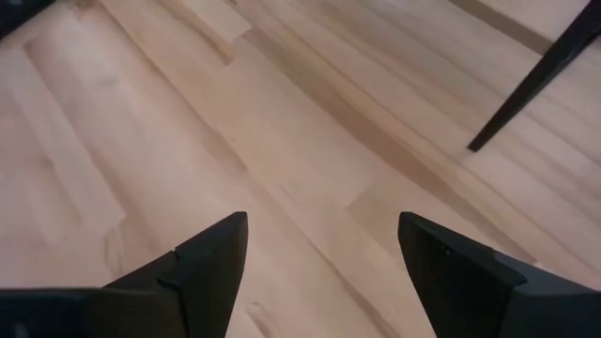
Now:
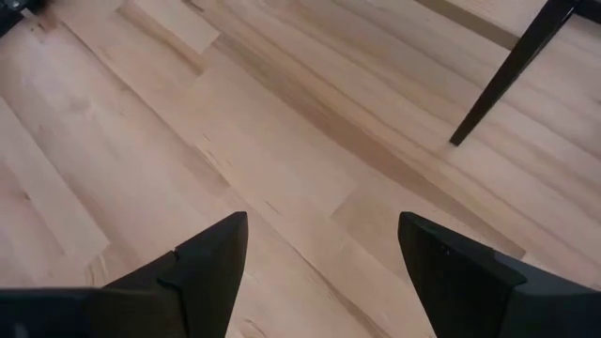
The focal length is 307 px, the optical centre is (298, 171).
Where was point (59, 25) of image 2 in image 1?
[97, 5]
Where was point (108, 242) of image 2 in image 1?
[125, 215]
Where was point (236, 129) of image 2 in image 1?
[259, 117]
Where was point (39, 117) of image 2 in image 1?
[69, 90]
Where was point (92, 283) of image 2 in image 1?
[105, 255]
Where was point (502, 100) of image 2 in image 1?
[524, 112]
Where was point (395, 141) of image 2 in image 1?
[415, 142]
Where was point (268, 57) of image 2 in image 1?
[296, 52]
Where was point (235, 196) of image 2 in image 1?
[254, 182]
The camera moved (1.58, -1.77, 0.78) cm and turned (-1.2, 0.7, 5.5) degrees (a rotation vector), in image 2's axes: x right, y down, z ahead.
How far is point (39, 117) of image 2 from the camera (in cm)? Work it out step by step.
Match in image 1: (69, 90)
Lens distortion: small
With the camera's turn undone = (69, 90) rotated by (1.2, -0.7, -5.5) degrees = (55, 105)
Shift in x = 55 - 39 = 16 px
Pixels from centre = 55 - 298 = -243 px
Depth = (focal length * move right - pixels from centre * move ahead) / shift = (307 * 1.58 - (-243) * 0.78) / 16 = (485.06 - (-189.54)) / 16 = 674.6 / 16 = 42.2 cm
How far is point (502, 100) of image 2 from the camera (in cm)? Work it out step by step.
Match in image 1: (524, 112)
Lens distortion: small
With the camera's turn undone = (524, 112) rotated by (1.2, -0.7, -5.5) degrees = (512, 85)
Shift in y = 85 - 100 = -15 px
Pixels from centre = 85 - 171 = -86 px
Depth = (focal length * move down - pixels from centre * move ahead) / shift = (307 * (-1.77) - (-86) * 0.78) / (-15) = (-543.39 - (-67.08)) / (-15) = -476.31 / (-15) = 31.8 cm
